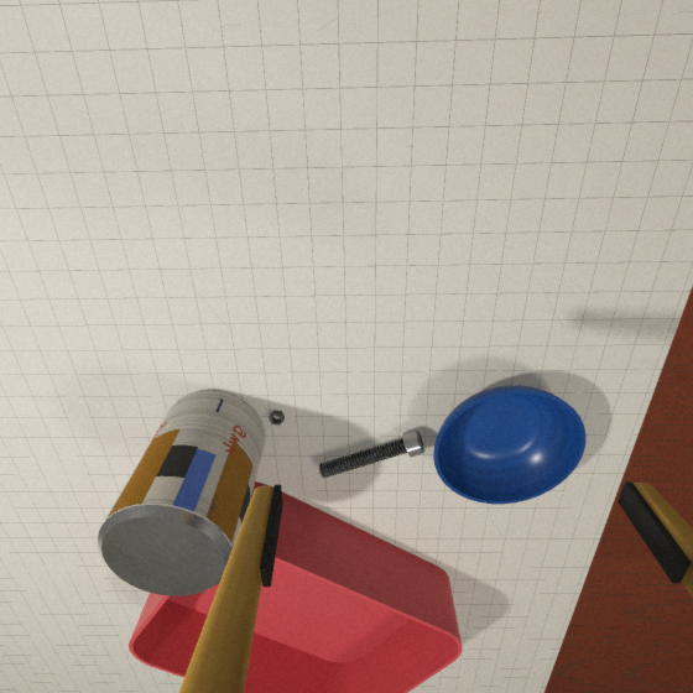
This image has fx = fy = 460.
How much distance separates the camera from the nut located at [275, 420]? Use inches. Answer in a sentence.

Its depth is about 13.3 inches.

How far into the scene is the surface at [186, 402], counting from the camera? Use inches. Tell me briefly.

Roughly 12.4 inches.

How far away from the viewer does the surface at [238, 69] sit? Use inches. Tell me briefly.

Somewhere near 9.2 inches.

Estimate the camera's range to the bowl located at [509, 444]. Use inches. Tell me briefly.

Somewhere near 13.5 inches.

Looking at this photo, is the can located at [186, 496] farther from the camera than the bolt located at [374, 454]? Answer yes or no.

No

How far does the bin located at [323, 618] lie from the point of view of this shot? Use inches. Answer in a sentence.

It's about 17.9 inches away.

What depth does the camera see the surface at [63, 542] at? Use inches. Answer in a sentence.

The camera is 16.2 inches from the surface at [63, 542].

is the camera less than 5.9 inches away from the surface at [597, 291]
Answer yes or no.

No

